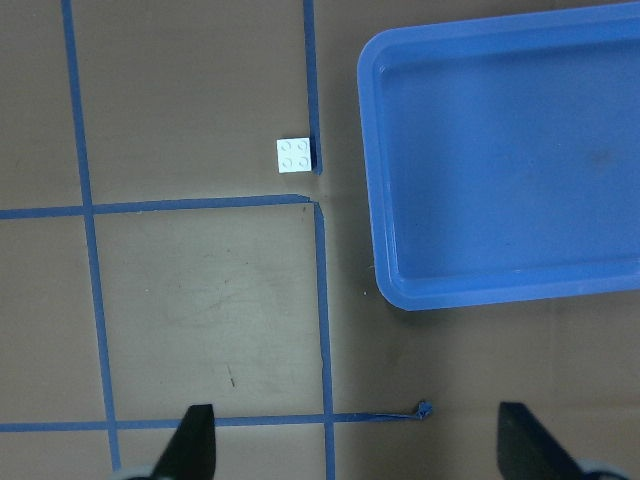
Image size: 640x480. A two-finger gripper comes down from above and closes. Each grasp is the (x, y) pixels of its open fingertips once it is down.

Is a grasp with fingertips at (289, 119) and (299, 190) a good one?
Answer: Yes

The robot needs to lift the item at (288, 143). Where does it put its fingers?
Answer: [[269, 157], [322, 153]]

